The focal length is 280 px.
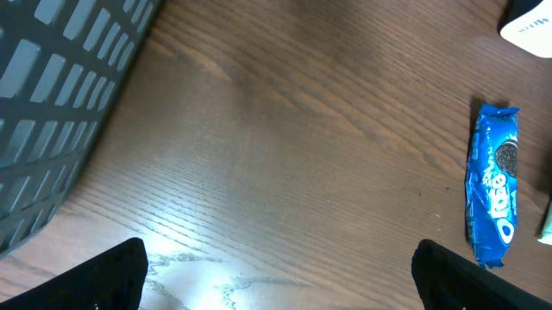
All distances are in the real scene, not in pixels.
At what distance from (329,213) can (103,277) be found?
26.9 centimetres

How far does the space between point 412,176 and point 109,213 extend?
337 mm

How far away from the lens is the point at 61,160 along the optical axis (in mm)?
217

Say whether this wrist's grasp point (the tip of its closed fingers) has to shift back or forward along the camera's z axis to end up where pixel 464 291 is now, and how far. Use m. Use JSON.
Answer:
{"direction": "back", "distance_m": 0.024}

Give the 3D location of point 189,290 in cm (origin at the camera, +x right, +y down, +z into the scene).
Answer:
(-9.4, 14.3, 29.5)

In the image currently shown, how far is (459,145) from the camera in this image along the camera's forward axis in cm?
34.9

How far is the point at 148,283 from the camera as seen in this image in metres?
0.286

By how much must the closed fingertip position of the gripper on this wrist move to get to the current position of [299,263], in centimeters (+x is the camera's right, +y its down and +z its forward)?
(2.6, 8.8, 22.2)

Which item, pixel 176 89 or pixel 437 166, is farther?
pixel 437 166

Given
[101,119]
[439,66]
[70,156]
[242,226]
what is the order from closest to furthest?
[70,156] → [101,119] → [242,226] → [439,66]

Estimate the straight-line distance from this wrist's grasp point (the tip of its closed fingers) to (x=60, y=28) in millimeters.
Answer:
162

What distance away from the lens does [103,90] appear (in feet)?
0.778

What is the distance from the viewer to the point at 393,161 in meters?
0.332

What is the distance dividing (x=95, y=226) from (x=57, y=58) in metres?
0.181

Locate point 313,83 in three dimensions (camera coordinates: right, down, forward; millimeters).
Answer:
(39, -80, 307)

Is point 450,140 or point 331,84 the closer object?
point 331,84

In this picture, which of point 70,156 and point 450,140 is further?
point 450,140

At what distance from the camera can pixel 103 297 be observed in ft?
0.252

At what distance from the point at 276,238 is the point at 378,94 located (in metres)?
0.201

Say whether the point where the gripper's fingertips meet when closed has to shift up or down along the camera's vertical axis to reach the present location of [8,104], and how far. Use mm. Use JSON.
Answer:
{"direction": "up", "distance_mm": 59}

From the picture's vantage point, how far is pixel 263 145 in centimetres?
30.1

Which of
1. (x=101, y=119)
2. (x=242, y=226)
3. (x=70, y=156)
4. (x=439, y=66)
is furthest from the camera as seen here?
(x=439, y=66)

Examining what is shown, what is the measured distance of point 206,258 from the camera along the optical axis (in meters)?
0.296

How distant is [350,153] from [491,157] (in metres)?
0.171

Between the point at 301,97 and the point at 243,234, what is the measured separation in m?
0.161

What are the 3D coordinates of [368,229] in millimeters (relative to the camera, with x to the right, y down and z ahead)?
(108, 88, 332)

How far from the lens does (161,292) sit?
28.9 cm
